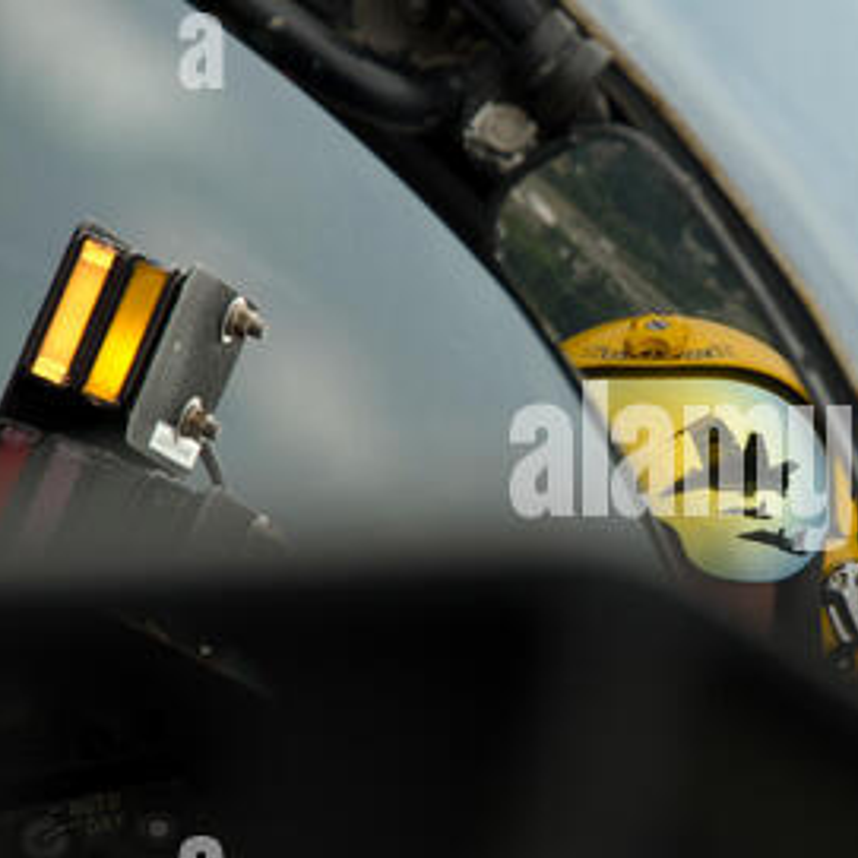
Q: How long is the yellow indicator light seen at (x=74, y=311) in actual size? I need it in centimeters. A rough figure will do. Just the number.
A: 4
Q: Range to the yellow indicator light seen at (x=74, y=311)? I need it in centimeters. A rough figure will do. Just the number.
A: 63
